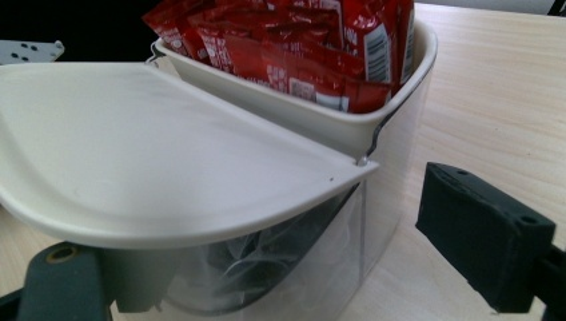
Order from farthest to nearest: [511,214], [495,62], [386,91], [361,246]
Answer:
[495,62]
[361,246]
[386,91]
[511,214]

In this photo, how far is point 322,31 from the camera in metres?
0.116

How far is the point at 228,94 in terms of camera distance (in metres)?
0.136

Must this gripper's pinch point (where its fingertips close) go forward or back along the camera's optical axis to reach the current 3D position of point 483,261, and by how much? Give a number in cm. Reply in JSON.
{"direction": "back", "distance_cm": 4.0}

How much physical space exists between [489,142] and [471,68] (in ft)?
0.357

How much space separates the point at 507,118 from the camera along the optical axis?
254 millimetres

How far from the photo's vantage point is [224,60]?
0.138 m

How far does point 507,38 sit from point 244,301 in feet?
1.303

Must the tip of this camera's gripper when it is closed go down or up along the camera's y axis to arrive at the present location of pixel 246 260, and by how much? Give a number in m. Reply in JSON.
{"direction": "down", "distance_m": 0.034}

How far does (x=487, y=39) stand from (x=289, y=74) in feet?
1.119

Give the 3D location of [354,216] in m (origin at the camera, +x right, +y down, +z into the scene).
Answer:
(0.029, 0.022, 0.115)

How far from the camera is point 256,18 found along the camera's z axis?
0.133 meters

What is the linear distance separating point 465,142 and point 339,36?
193 millimetres

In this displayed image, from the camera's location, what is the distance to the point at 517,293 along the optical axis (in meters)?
0.068

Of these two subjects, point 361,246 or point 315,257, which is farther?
point 361,246

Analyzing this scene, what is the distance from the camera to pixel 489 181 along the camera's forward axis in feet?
0.717

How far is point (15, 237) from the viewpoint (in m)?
0.291

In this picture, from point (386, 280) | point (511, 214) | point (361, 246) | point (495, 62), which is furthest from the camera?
point (495, 62)

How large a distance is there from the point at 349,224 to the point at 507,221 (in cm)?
5.6

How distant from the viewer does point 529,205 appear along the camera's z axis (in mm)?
201

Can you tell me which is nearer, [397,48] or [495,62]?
[397,48]

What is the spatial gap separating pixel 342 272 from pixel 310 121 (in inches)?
3.09

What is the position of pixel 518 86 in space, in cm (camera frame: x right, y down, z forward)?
(22.6, -7.1, 27.6)

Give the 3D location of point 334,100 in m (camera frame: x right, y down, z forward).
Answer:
(0.018, -0.021, 0.103)

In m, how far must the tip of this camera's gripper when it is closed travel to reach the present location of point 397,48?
0.065

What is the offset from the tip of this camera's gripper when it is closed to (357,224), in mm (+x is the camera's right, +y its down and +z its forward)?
(23, 20, 10)

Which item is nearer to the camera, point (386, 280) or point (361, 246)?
point (361, 246)
